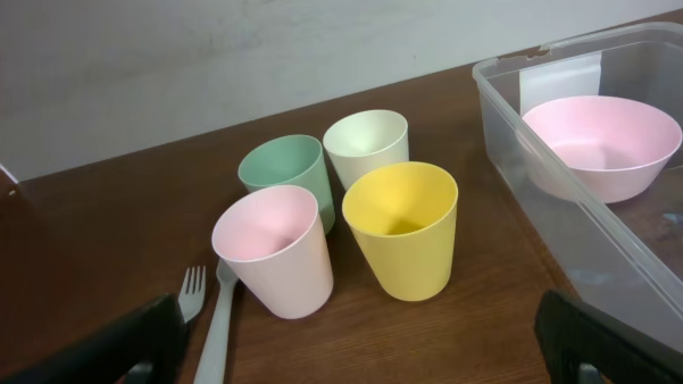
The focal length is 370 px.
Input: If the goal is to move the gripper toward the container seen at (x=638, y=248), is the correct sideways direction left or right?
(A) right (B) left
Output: (A) right
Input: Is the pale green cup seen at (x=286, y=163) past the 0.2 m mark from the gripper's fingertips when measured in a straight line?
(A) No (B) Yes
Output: (B) Yes
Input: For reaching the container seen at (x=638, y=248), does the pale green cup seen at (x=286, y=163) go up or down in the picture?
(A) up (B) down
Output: (B) down
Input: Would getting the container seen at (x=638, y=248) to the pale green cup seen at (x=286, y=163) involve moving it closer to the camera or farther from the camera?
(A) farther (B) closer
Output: (A) farther
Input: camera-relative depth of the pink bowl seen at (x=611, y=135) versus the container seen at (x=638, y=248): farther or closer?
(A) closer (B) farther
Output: (B) farther
